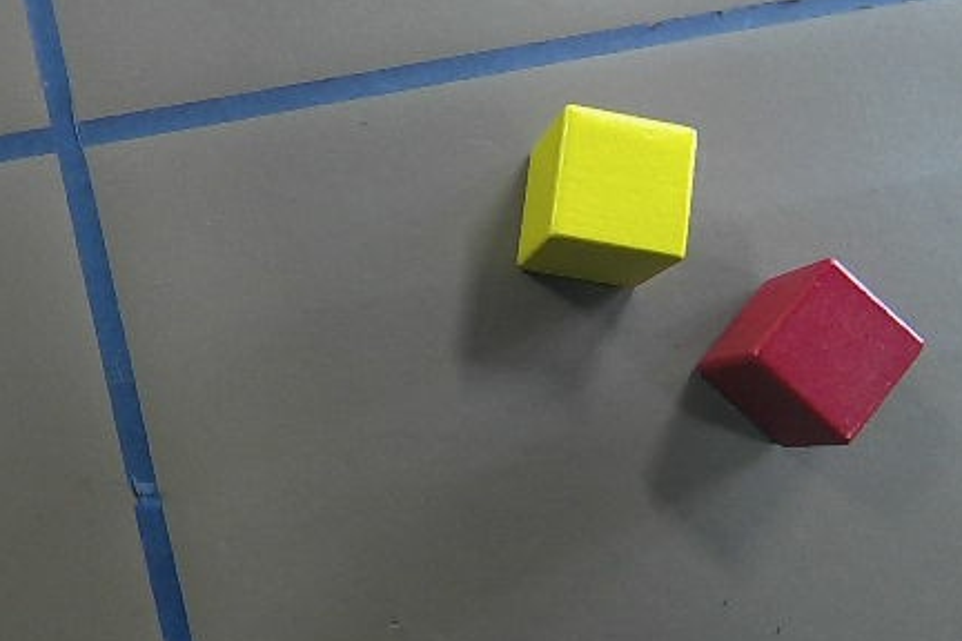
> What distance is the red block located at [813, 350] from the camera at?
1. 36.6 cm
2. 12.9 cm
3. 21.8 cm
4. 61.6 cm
1
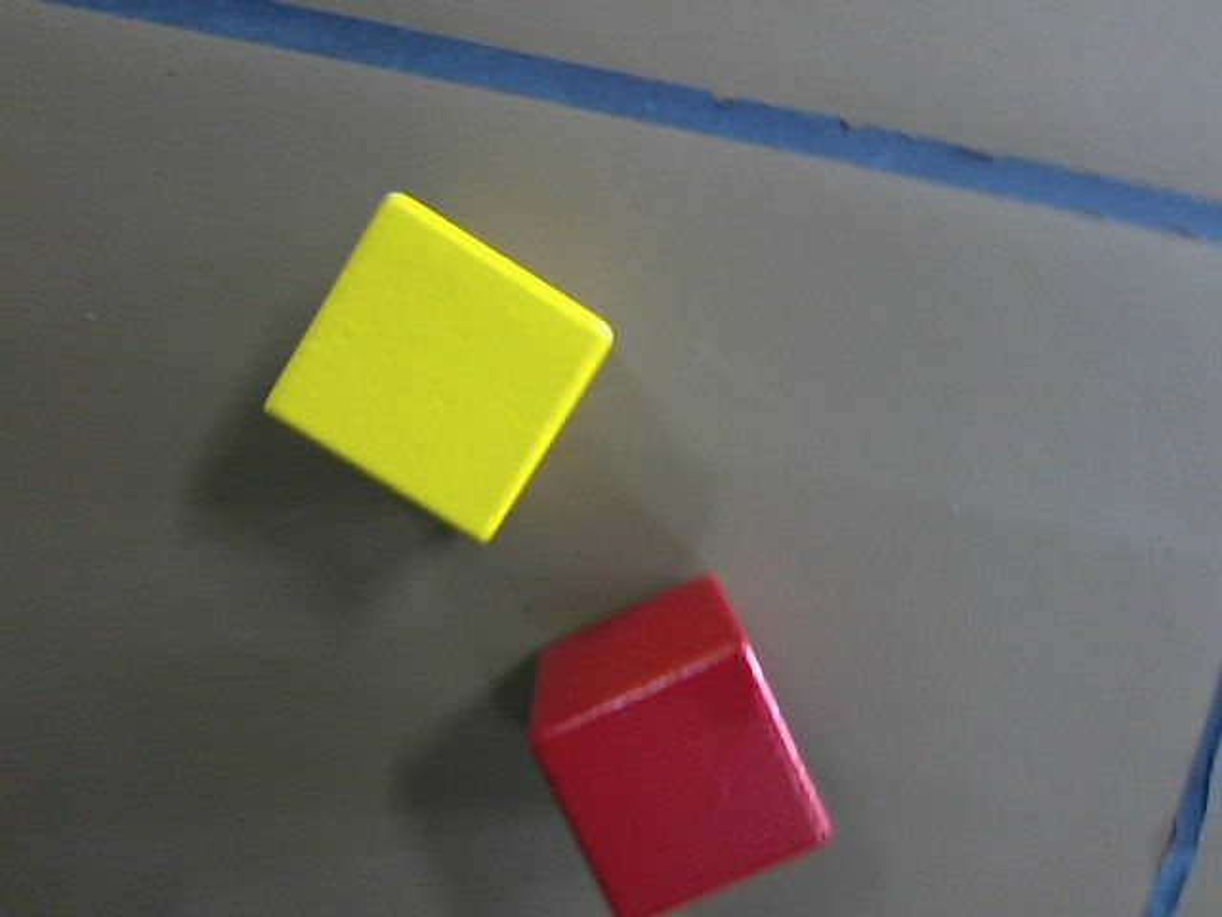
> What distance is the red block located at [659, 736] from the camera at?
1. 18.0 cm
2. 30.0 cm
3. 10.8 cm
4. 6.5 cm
1
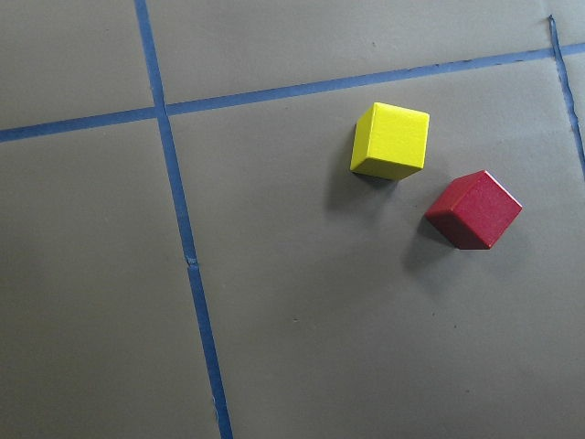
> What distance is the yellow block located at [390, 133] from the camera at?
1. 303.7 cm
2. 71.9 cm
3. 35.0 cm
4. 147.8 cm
3
